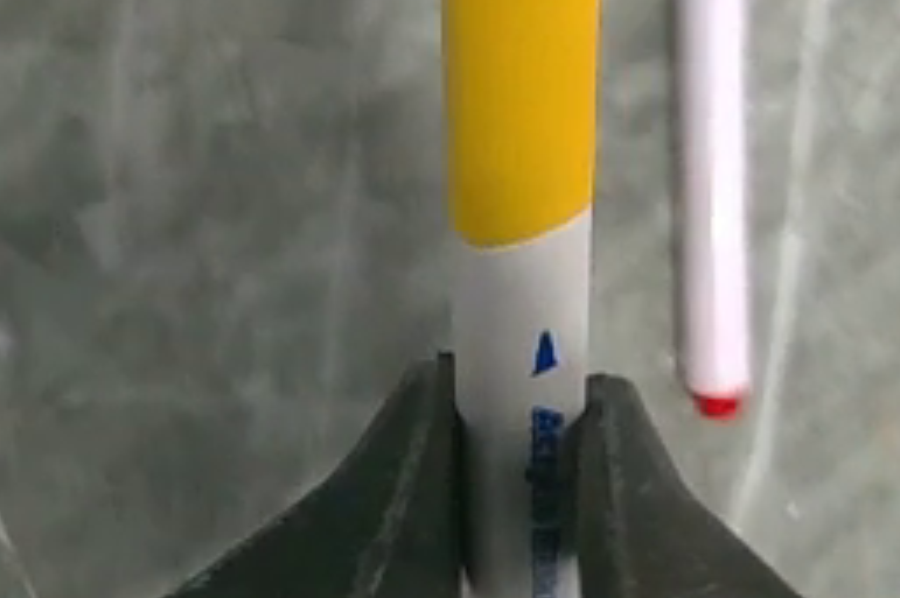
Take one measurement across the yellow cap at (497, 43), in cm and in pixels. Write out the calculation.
Physical size ≈ 1.2 cm
Edges: (442, 43), (597, 43)
Size in the image = 597 - 442 = 155 px
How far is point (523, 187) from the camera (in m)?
0.110
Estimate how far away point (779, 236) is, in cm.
21.5
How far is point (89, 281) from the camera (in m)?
0.151
